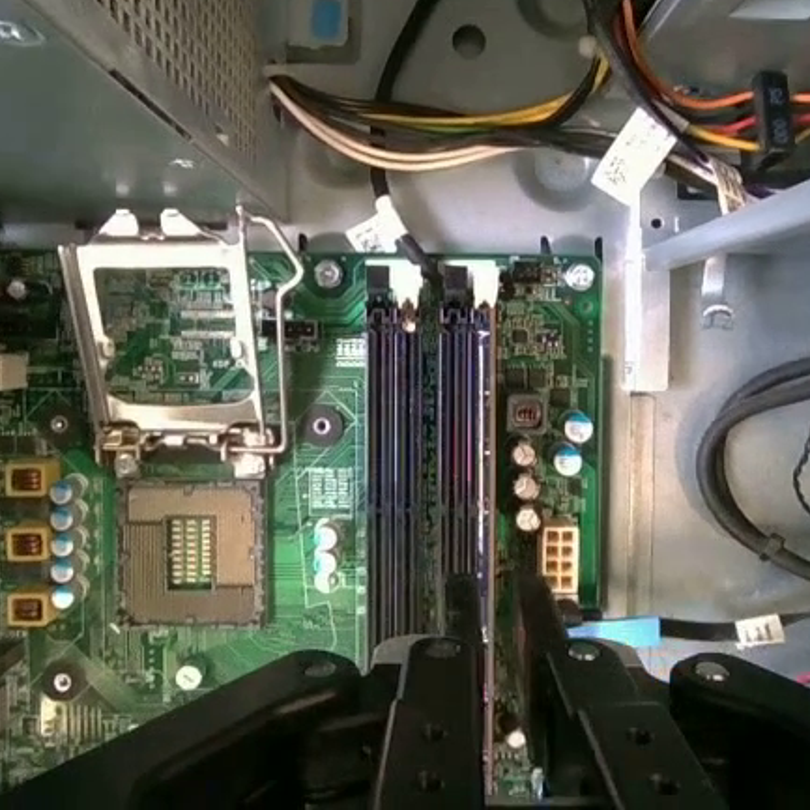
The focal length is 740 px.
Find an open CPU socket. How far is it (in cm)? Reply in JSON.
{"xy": [193, 549], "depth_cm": 21.1}
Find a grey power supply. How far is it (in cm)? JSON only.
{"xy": [36, 45], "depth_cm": 8.5}
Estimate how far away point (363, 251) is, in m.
0.21
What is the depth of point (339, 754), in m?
0.10
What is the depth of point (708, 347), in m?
0.23
